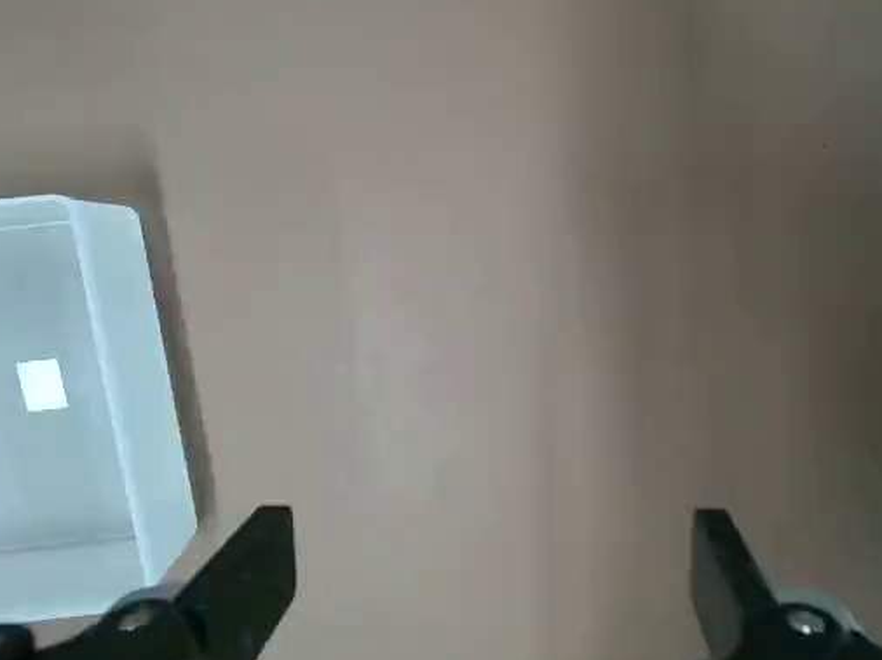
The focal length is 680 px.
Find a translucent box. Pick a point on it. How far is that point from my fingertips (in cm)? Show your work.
Where the fingertips would meet: pixel (497, 519), depth ≈ 15.6 cm
Translucent box: pixel (82, 498), depth ≈ 60.5 cm
Ahead = object depth - fingertip depth = 60.5 - 15.6 = 44.9 cm
Right of the fingertips ≈ -39.8 cm
Down from the fingertips ≈ 12.9 cm
Total distance = √(ahead² + right² + down²) = √(44.9² + (-39.8)² + 12.9²) = 61.4 cm
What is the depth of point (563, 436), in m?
0.61
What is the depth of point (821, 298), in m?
0.60
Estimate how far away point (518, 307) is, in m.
0.60
